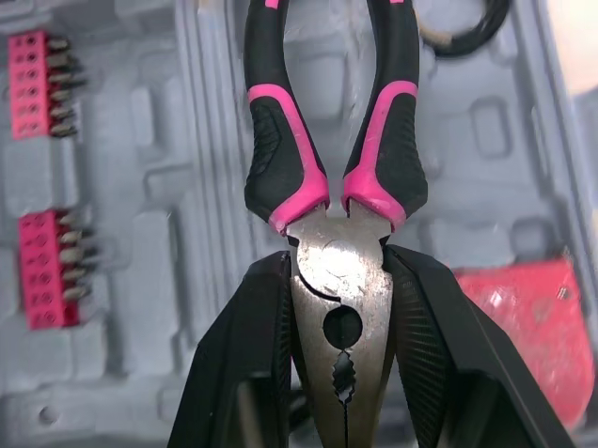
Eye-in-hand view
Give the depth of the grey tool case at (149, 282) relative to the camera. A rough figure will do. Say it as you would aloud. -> Fifteen centimetres
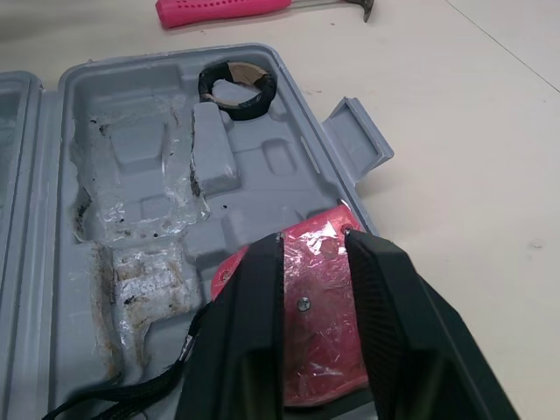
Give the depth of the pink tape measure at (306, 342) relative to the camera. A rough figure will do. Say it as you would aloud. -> Ten centimetres
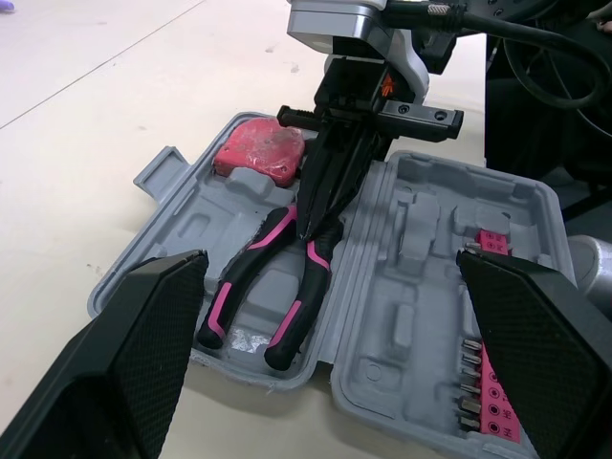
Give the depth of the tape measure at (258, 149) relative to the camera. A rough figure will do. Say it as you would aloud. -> Twenty-eight centimetres
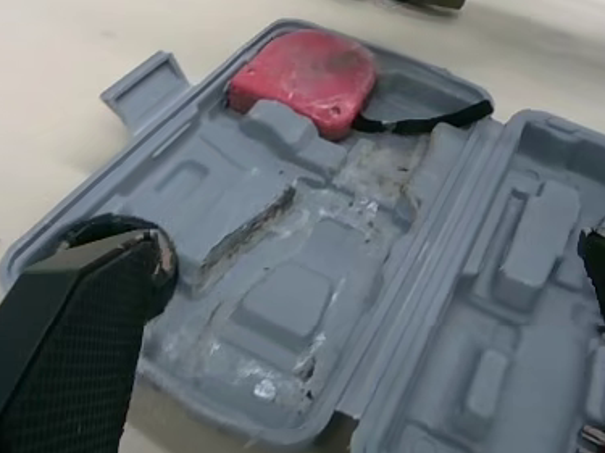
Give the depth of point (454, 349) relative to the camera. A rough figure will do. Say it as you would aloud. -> Twenty-two centimetres
